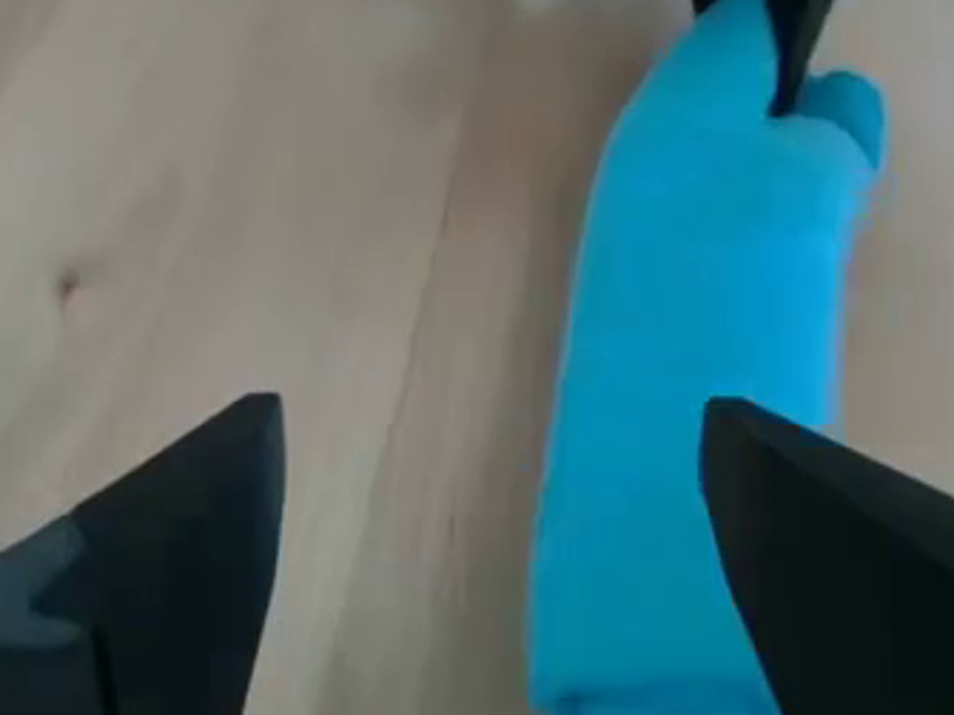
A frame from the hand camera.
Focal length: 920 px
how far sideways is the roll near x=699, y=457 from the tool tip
2.1 centimeters to the right.

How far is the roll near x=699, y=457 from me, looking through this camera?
Approximately 9.3 centimeters.

